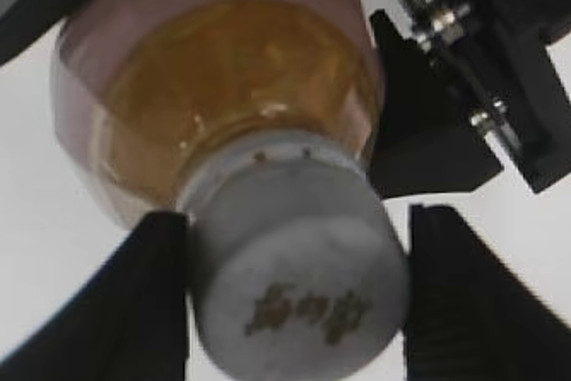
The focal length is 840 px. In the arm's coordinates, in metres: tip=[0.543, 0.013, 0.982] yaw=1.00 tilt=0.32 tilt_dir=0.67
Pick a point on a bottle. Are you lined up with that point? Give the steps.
Bottle: pixel (223, 89)
Going straight down, the gripper lands at: (302, 276)
Error right in the picture ≈ -0.004 m
Error up in the picture ≈ 0.018 m
Picture right, in the arm's axes = (cos(yaw), sin(yaw)) = (cos(1.00), sin(1.00)) = (0.540, 0.841)
Picture up, in the arm's axes = (-sin(yaw), cos(yaw)) = (-0.841, 0.540)
Move = error right * picture right + error up * picture up = -0.004 * (0.540, 0.841) + 0.018 * (-0.841, 0.540) = (-0.017, 0.006) m
Goal = tip + move = (0.543, 0.013) + (-0.017, 0.006) = (0.526, 0.019) m
Length of the move = sqrt((-0.017)^2 + 0.006^2) = 0.018 m
Lined up (within 0.02 m)? 0.018 < 0.02, so yes
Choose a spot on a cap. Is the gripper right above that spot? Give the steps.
Cap: pixel (305, 296)
Going straight down, the gripper lands at: (302, 276)
Error right in the picture ≈ -0.003 m
Error up in the picture ≈ 0.008 m (measured in the arm's xy plane; from this camera angle, the point appears below the landing spot)
Picture right, in the arm's axes = (cos(yaw), sin(yaw)) = (cos(1.00), sin(1.00)) = (0.540, 0.841)
Picture up, in the arm's axes = (-sin(yaw), cos(yaw)) = (-0.841, 0.540)
Move = error right * picture right + error up * picture up = -0.003 * (0.540, 0.841) + 0.008 * (-0.841, 0.540) = (-0.008, 0.002) m
Goal = tip + move = (0.543, 0.013) + (-0.008, 0.002) = (0.535, 0.015) m
Length of the move = sqrt((-0.008)^2 + 0.002^2) = 0.008 m
Lined up (within 0.02 m)? 0.008 < 0.02, so yes
